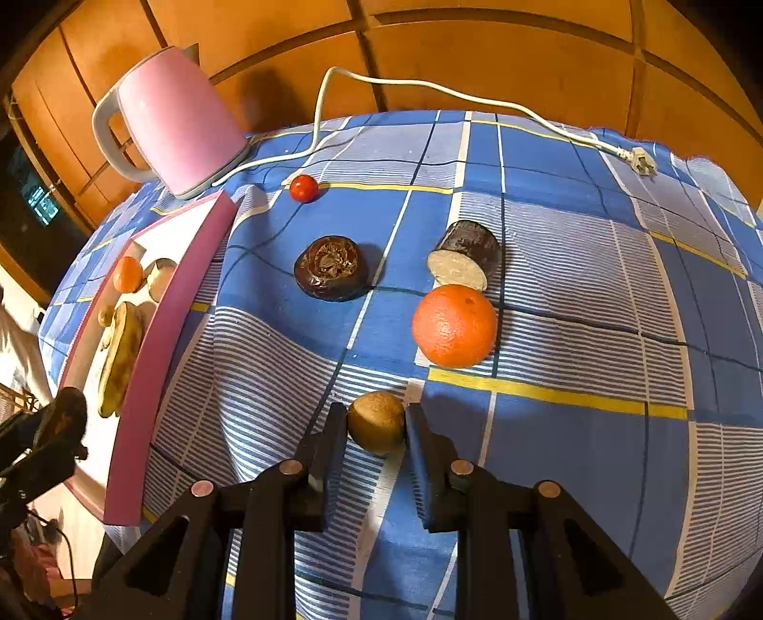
> If the robot exchanged the positions of the big orange seen at (x=454, y=325) and the dark wrinkly fruit seen at (x=331, y=268), would the dark wrinkly fruit seen at (x=331, y=268) appear on the right or left of the big orange seen at (x=454, y=325)?
right
> If the image were displayed upside down on a monitor, which of the dark wrinkly fruit seen at (x=331, y=268) or the small tan round fruit seen at (x=376, y=422) would a viewer see further up the screen?
the small tan round fruit
> Which would be the incorrect pick if the instruction was 'take the one on the right in this view', the big orange seen at (x=454, y=325) or the dark wrinkly fruit seen at (x=331, y=268)?
the dark wrinkly fruit
